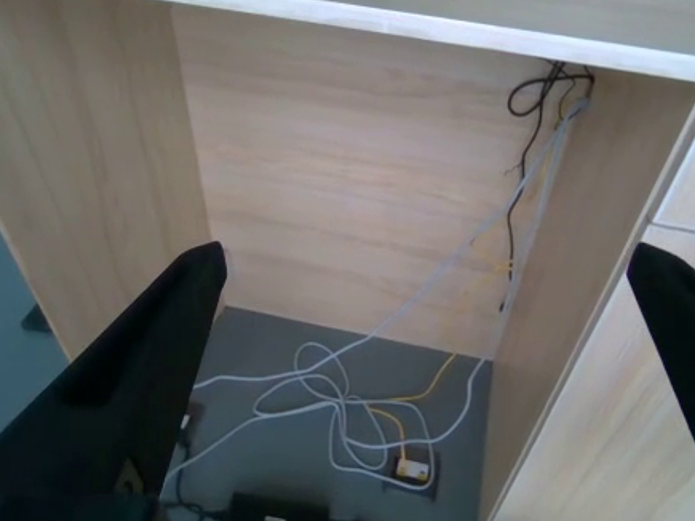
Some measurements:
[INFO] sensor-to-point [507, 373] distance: 1012 mm
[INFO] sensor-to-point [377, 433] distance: 1153 mm
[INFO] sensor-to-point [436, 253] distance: 1113 mm
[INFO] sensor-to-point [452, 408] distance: 1185 mm
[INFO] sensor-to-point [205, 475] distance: 1120 mm
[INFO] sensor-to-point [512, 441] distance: 837 mm
